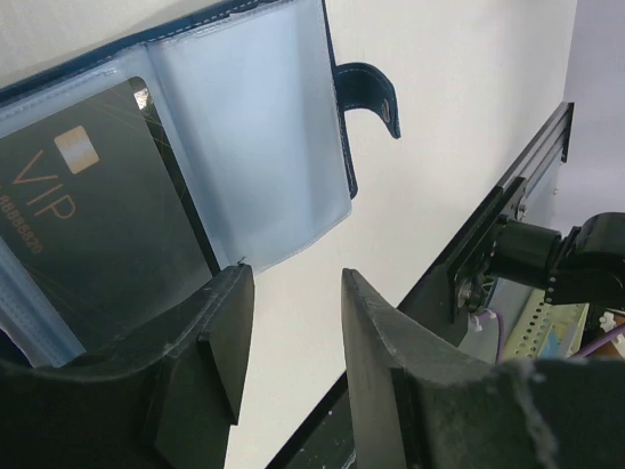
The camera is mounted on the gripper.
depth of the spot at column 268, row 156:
6.5in
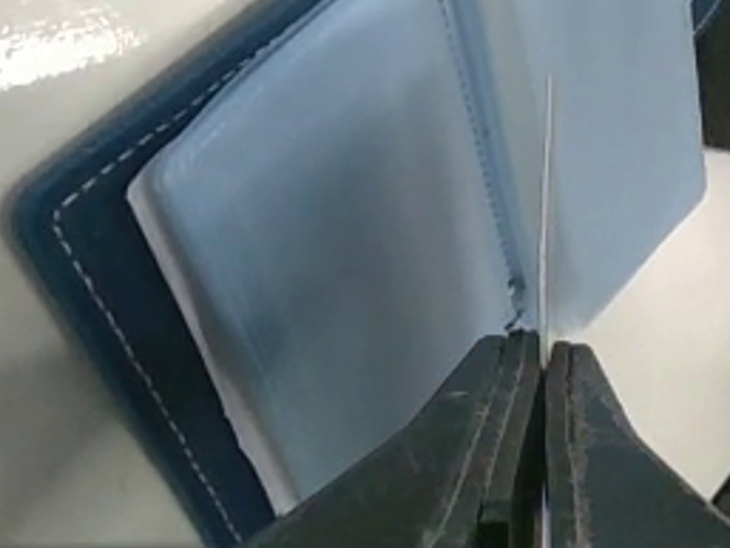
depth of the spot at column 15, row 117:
5.4in
